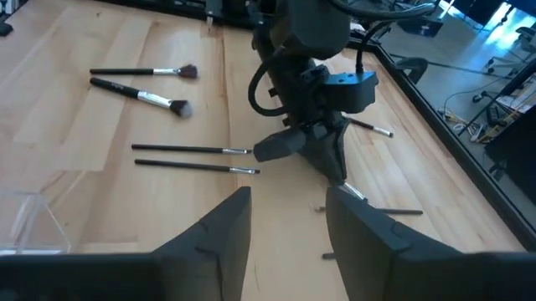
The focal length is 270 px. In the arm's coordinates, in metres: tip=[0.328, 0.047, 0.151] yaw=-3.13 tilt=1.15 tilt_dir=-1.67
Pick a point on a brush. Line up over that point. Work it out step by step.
Brush: at (179, 107)
Spot straight below the gripper: below the image
Gap right in the image ≈ -0.092 m
Gap up in the image ≈ 0.232 m
Image right, in the arm's axes = (cos(yaw), sin(yaw)) = (cos(-3.13), sin(-3.13)) = (-1.000, -0.012)
Image up, in the arm's axes = (-sin(yaw), cos(yaw)) = (0.012, -1.000)
Move = gap right · image right + gap up · image up = -0.092 · (-1.000, -0.012) + 0.232 · (0.012, -1.000) = (0.095, -0.231) m
New position = tip + move = (0.328, 0.047) + (0.095, -0.231) = (0.423, -0.184) m
Length of the move = √(0.095² + (-0.231)²) = 0.250 m
Lined up to begin with (within 0.02 m)? 0.250 ≥ 0.02, so no
